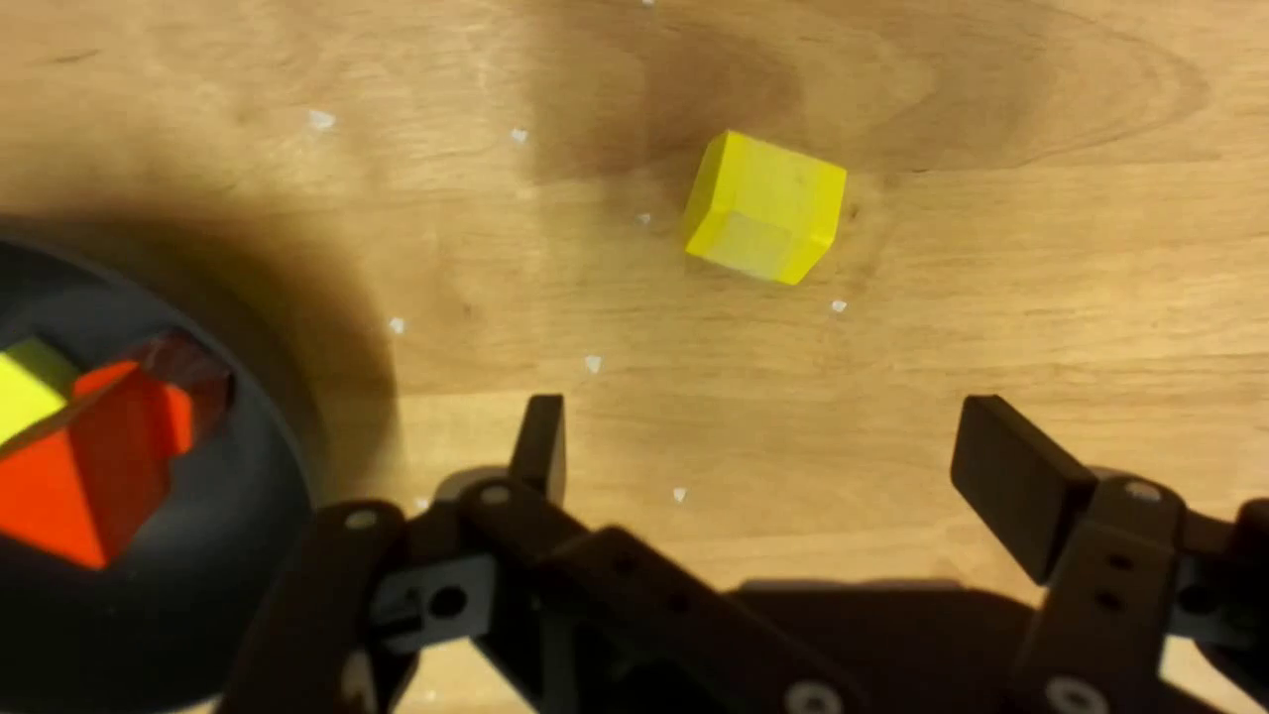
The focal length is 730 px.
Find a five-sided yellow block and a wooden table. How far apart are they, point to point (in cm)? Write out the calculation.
Five-sided yellow block: at (762, 207), depth ≈ 22.0 cm
Wooden table: at (793, 396), depth ≈ 28.9 cm
Offset in the image plane ≈ 6.5 cm
Depth offset = 28.9 − 22.0 = 6.9 cm
Distance = √(offset in the image plane² + depth offset²) = √(6.5² + 6.9²) = 9.5 cm
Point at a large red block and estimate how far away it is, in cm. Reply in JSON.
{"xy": [89, 475], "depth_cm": 20.5}
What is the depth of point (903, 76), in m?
0.243
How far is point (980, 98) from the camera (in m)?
0.248
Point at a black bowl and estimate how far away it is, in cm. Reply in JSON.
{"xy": [234, 536], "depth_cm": 28.0}
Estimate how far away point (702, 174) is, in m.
0.241
